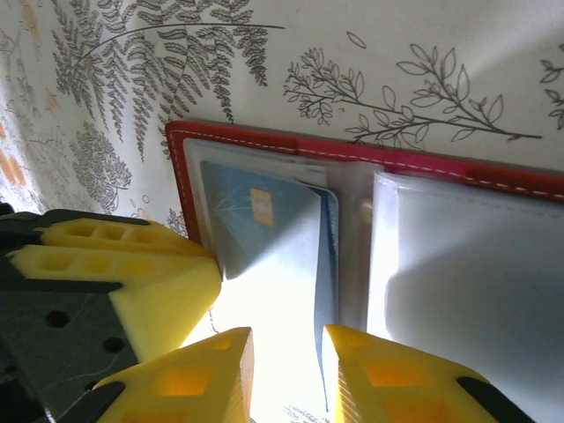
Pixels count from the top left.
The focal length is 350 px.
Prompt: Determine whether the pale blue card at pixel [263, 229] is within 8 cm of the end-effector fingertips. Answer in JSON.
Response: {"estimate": true}

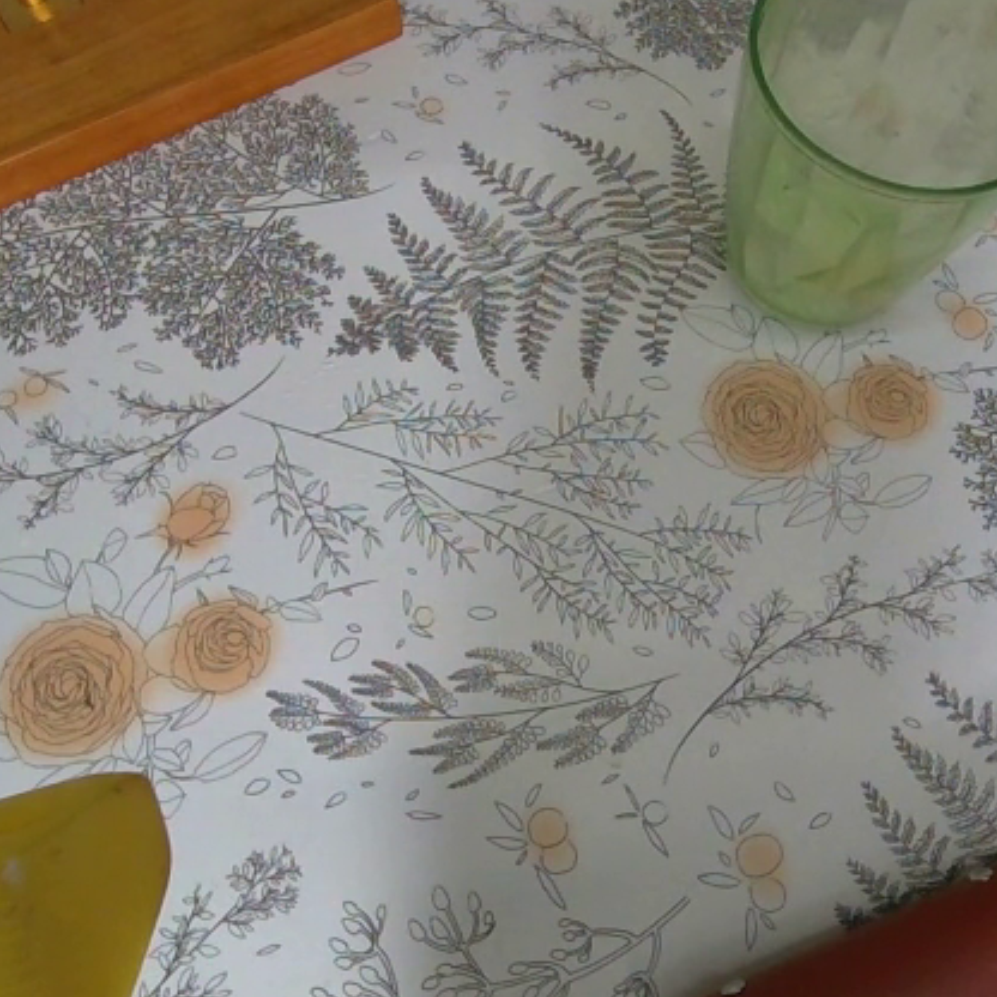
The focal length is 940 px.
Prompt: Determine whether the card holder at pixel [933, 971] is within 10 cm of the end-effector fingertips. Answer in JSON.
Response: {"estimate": false}

